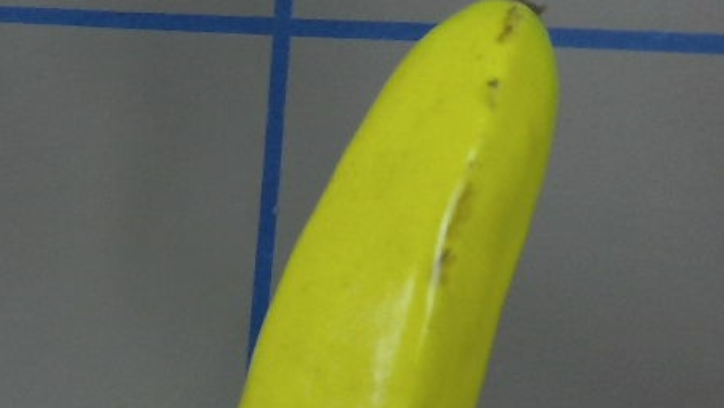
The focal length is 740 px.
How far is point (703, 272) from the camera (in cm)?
37.0
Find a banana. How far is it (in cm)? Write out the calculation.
Position in the image: (370, 360)
Endpoints: (287, 264), (497, 325)
Apparent size = √((497 − 287)² + (325 − 264)²) = 219 px
Physical size ≈ 3.7 cm
Distance from the camera = focal length × physical size ÷ apparent size = 740 × 3.7 ÷ 219 = 12.5 cm
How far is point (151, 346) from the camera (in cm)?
43.7
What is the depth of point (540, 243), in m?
0.387
